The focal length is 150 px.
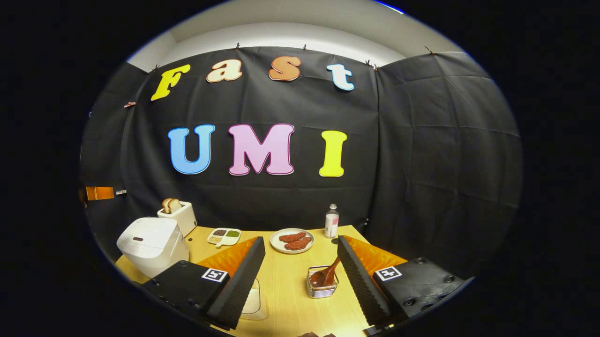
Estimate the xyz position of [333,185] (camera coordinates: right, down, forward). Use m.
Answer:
(0.200, 0.089, 0.913)

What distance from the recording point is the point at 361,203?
0.983 meters

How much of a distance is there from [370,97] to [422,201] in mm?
931

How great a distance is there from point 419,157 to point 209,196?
4.087 feet

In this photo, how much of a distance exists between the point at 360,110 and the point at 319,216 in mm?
873

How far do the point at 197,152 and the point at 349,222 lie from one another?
1.099m

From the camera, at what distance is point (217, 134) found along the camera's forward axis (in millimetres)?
722

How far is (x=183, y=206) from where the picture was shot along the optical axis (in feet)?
1.996

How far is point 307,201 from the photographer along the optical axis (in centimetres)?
88.2

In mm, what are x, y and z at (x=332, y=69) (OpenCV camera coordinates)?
(239, -871, 861)

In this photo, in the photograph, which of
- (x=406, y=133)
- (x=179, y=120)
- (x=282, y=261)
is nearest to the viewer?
(x=282, y=261)

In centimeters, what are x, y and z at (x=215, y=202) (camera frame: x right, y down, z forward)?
(-49.1, 19.8, 76.0)

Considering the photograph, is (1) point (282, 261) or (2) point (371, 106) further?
(2) point (371, 106)

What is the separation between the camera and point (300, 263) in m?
0.477

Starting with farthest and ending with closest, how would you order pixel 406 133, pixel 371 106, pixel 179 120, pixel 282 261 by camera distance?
1. pixel 371 106
2. pixel 406 133
3. pixel 179 120
4. pixel 282 261

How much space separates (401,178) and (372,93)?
2.636ft

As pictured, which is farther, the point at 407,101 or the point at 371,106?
the point at 371,106

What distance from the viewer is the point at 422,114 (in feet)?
2.043

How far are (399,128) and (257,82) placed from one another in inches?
38.20

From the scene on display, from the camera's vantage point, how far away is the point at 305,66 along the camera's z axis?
81.3cm

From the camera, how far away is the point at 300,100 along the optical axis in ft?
2.704

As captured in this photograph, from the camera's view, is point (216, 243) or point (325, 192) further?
point (325, 192)

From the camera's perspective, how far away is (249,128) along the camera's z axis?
2.508ft
